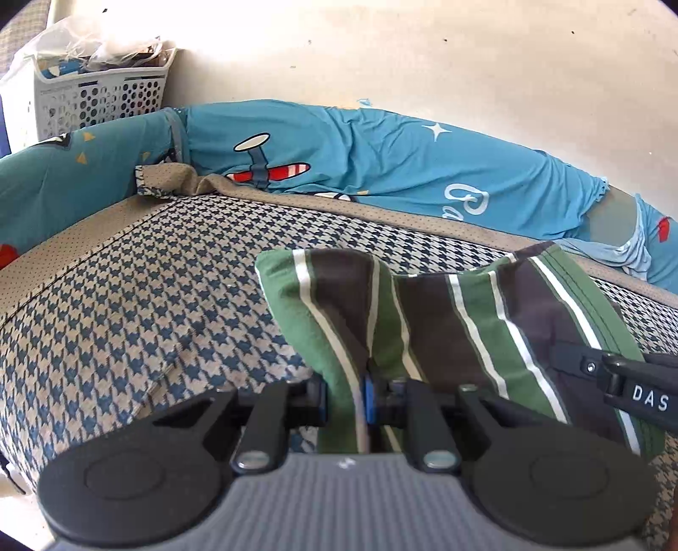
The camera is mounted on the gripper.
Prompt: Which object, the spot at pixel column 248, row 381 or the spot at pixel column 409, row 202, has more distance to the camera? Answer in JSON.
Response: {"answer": "spot at pixel column 409, row 202"}

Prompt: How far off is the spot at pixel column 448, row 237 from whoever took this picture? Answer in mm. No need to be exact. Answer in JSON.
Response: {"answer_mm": 481}

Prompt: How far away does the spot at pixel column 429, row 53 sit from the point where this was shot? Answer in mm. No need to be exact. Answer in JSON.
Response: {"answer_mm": 451}

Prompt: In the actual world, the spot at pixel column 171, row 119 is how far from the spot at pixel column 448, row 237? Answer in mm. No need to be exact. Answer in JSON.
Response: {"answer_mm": 571}

